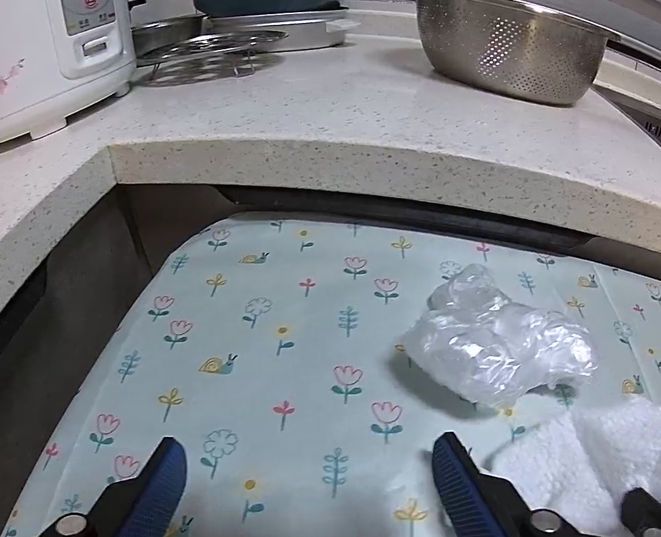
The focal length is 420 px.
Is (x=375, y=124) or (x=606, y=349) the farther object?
(x=375, y=124)

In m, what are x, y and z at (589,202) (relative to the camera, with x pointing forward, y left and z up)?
(0.262, -0.191, 0.055)

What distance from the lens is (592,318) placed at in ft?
0.81

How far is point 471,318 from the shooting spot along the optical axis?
18.7 cm

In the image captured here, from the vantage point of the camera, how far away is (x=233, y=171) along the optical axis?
0.996ft

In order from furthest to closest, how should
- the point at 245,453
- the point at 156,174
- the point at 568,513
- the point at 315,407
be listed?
the point at 156,174
the point at 315,407
the point at 245,453
the point at 568,513

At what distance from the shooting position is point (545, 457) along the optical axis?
6.21 inches

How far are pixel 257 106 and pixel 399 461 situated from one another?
11.88 inches

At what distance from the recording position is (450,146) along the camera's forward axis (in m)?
0.28

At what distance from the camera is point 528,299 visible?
10.32 inches

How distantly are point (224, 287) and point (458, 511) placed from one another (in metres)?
0.22

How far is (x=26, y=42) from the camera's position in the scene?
0.27 metres

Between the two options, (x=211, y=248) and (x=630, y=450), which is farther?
(x=211, y=248)

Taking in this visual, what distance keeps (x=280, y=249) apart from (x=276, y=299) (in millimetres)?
53

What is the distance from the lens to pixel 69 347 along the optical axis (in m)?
0.29

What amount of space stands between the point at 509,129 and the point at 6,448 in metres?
0.47

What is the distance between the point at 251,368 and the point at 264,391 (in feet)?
0.06

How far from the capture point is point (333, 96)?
363mm

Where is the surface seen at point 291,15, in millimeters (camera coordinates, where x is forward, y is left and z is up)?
(524, 50, 372)

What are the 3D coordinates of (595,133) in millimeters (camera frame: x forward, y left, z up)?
(354, -275, 150)

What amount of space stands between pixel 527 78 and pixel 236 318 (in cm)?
39.3

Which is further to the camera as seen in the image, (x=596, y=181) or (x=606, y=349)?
(x=596, y=181)

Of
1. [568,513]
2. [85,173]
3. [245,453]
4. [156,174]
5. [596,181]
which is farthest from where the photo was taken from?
[156,174]
